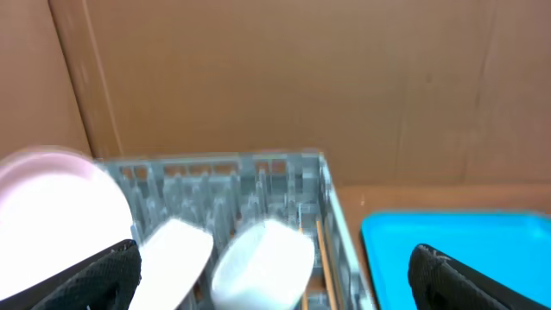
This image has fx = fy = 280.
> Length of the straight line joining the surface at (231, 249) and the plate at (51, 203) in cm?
21.8 cm
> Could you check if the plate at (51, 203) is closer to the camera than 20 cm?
No
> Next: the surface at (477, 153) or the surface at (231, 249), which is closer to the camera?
The surface at (231, 249)
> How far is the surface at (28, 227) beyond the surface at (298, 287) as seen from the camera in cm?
5.3 cm
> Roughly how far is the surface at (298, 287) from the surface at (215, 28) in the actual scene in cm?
50.3 cm
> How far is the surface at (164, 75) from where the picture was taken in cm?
60.5 cm
